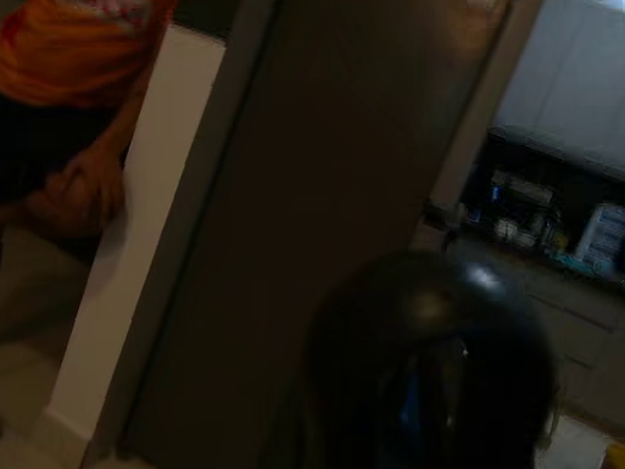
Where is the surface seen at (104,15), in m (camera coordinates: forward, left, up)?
(1.003, 0.426, 0.449)

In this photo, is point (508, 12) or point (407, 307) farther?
point (508, 12)

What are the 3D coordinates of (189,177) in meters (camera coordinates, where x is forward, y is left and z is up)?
(1.018, 0.254, 0.119)

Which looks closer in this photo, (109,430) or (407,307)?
(407,307)

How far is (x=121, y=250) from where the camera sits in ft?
3.463

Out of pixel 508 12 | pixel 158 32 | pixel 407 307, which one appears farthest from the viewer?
pixel 158 32

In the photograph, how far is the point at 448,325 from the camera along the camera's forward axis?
76 millimetres

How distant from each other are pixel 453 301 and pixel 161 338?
3.924ft

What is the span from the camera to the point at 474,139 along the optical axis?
0.939m

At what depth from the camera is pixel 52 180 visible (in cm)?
103.2

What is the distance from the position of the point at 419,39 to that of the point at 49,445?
48.04 inches

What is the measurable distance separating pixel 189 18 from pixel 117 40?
185 mm

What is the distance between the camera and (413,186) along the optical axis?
3.214 ft

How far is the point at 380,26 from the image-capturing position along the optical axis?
963mm

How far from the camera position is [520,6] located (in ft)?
2.879

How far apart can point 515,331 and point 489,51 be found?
0.956 m

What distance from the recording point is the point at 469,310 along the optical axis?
0.078 metres

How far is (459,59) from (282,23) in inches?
14.87

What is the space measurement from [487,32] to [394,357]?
97.8 centimetres

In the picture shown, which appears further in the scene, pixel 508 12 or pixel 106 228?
pixel 106 228

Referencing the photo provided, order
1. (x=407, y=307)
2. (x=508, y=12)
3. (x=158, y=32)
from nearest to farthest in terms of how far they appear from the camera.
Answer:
(x=407, y=307), (x=508, y=12), (x=158, y=32)

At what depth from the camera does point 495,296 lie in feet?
0.264

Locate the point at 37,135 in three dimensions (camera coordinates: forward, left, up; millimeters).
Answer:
(1088, 603, 217)
